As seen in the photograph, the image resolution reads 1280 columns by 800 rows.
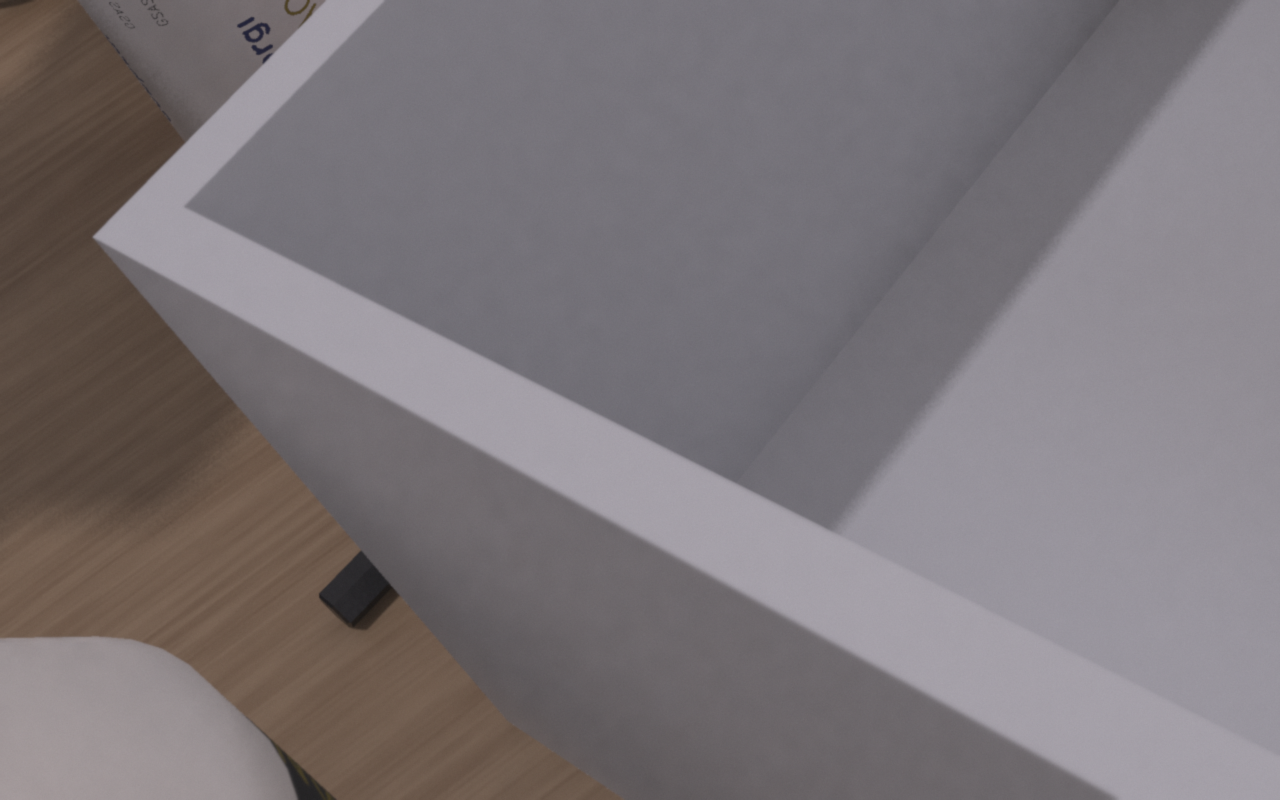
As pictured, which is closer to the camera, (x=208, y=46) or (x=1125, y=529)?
(x=1125, y=529)

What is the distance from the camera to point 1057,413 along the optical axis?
292 mm

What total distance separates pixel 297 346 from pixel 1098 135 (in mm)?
184

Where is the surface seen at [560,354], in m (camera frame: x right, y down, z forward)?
(-0.011, -0.006, 0.261)

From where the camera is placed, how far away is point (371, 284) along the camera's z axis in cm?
23.0

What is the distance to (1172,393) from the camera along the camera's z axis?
286 millimetres

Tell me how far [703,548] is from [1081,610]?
13.2 centimetres

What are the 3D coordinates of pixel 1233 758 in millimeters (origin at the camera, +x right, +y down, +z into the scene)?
(41, 25, 127)

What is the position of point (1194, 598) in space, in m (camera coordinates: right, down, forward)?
(0.080, 0.029, 0.265)

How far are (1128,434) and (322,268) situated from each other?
0.13 metres

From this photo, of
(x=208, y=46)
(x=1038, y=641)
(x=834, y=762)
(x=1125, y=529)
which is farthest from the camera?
(x=208, y=46)

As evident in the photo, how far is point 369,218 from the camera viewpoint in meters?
0.23

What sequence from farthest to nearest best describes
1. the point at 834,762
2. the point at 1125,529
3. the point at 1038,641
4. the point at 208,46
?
the point at 208,46, the point at 1125,529, the point at 834,762, the point at 1038,641

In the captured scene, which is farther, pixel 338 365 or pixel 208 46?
pixel 208 46

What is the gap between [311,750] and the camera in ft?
1.00

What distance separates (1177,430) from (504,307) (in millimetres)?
107

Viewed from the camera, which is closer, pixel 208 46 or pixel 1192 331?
pixel 1192 331

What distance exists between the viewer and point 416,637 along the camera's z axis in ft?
1.03

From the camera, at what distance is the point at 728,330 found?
0.29 metres

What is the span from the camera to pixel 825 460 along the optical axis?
0.990 feet

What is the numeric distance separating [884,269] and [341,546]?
0.11 meters

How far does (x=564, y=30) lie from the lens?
9.40 inches

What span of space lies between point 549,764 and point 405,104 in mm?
114
